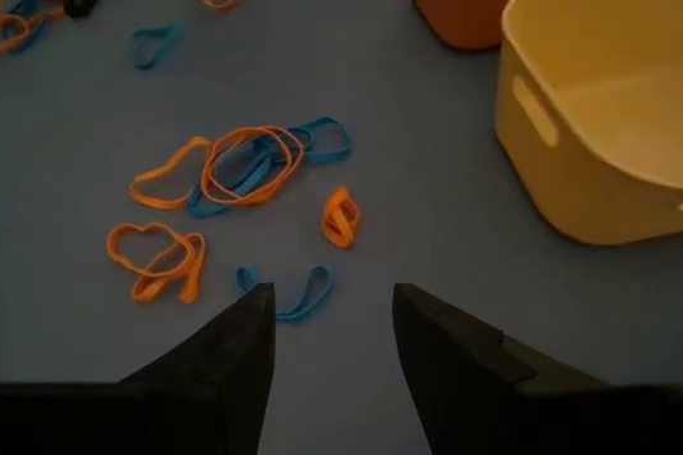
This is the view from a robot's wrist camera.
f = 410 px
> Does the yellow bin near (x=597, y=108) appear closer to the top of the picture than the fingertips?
Yes.
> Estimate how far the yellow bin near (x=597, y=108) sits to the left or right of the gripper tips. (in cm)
Close to 18.9 centimeters to the right.
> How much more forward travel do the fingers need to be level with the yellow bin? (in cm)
About 18.8 centimeters along the axis.
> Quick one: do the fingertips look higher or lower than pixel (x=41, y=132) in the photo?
In the photo, the fingertips appear lower than pixel (x=41, y=132).
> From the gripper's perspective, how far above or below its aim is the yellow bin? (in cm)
Go 3.6 centimeters up.
